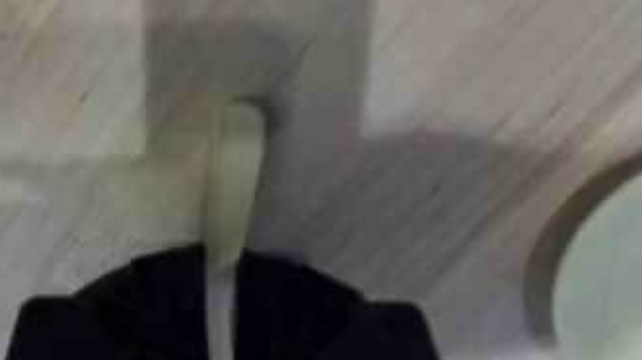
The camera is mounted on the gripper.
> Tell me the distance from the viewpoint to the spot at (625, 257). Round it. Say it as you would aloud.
eight inches
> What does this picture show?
It shows a blurry view of a streaked, light surface with a slim cream-coloured object by a black shape and part of a pale rounded item at the side.
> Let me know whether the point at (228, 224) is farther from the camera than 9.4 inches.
no
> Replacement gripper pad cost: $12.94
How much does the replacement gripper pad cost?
$12.94
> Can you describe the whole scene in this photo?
A pale surface with slanting streaks, like wood grain, fills most of the view, with soft shadows falling across it. A dark gripper-like shape sits at the bottom, with a slim cream-coloured object extending up from it. At the right edge, part of a pale, rounded object is visible.
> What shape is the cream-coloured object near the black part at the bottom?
It is long and narrow with a rounded end.
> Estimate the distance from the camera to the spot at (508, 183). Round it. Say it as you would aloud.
eight inches
